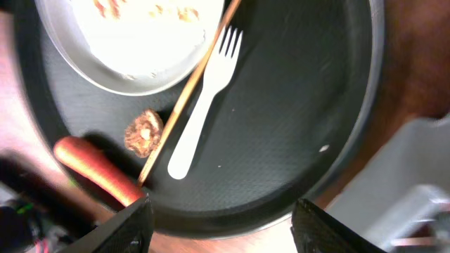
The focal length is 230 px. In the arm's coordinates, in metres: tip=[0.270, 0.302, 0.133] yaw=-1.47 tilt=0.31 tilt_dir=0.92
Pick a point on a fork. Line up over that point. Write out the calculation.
Fork: at (204, 92)
Going straight down, the gripper lands at: (255, 133)
Error right in the picture ~ -0.048 m
Error up in the picture ~ 0.039 m
Picture right, in the arm's axes = (cos(yaw), sin(yaw)) = (cos(-1.47), sin(-1.47)) = (0.101, -0.995)
Picture up, in the arm's axes = (-sin(yaw), cos(yaw)) = (0.995, 0.101)
Move = error right * picture right + error up * picture up = -0.048 * (0.101, -0.995) + 0.039 * (0.995, 0.101) = (0.034, 0.052) m
Goal = tip + move = (0.270, 0.302) + (0.034, 0.052) = (0.304, 0.354) m
Length of the move = sqrt(0.034**2 + 0.052**2) = 0.062 m
Already lined up (within 0.02 m)? 0.062 >= 0.02, so no
